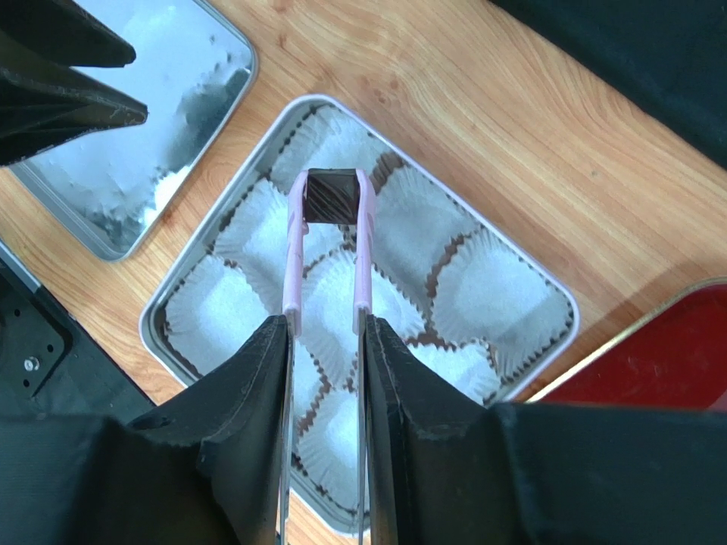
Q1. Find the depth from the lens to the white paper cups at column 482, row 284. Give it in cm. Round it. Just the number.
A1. 28

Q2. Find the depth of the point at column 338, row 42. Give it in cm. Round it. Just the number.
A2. 30

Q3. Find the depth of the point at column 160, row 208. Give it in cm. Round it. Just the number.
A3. 33

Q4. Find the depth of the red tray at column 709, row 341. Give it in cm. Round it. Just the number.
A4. 27

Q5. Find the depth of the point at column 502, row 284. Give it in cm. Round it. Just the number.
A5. 28

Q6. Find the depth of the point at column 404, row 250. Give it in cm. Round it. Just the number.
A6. 28

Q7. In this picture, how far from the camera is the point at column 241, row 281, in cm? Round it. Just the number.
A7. 32

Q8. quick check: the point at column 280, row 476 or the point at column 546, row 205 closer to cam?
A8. point at column 280, row 476

